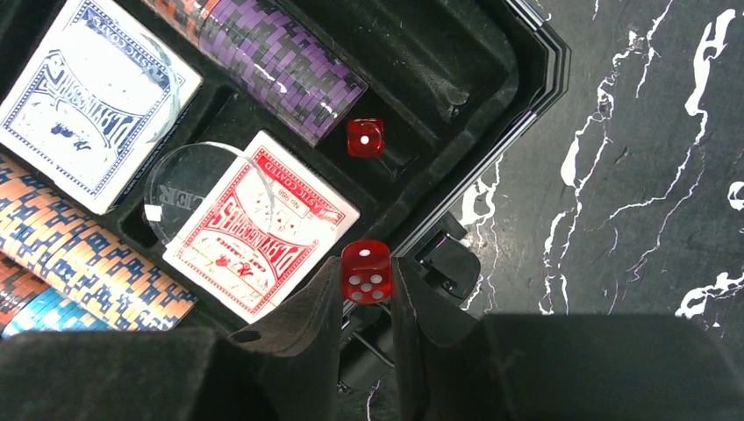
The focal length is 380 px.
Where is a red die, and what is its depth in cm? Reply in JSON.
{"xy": [365, 254], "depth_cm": 14.1}
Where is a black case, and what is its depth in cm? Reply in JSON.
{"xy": [461, 61], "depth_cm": 18.8}
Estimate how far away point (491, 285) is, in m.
0.237
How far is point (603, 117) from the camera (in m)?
0.209
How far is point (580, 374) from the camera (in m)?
0.031
